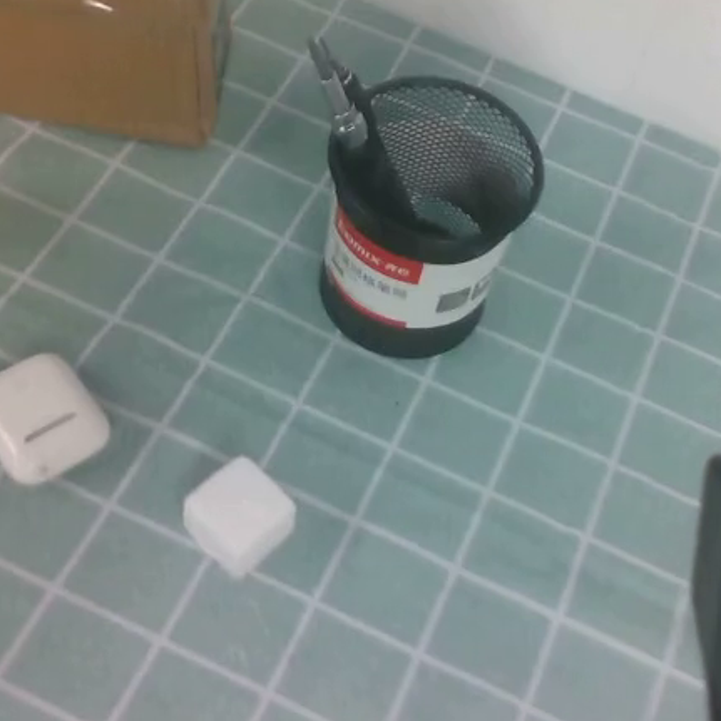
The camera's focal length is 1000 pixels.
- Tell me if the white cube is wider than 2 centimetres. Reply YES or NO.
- YES
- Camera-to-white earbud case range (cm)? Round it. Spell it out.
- Forty-five centimetres
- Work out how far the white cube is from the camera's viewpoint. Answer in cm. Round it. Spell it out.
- Forty-five centimetres
